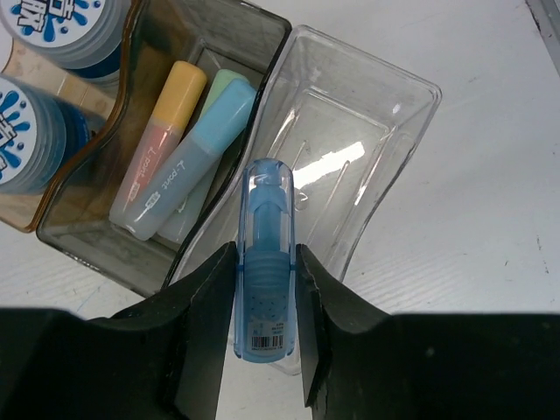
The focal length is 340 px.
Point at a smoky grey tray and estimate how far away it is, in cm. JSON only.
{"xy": [263, 35], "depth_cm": 19.0}
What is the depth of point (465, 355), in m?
0.032
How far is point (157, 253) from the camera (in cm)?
23.1
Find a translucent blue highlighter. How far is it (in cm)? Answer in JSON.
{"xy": [266, 227], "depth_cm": 13.8}
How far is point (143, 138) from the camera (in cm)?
22.6
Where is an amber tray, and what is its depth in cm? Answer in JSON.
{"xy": [48, 223], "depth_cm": 18.6}
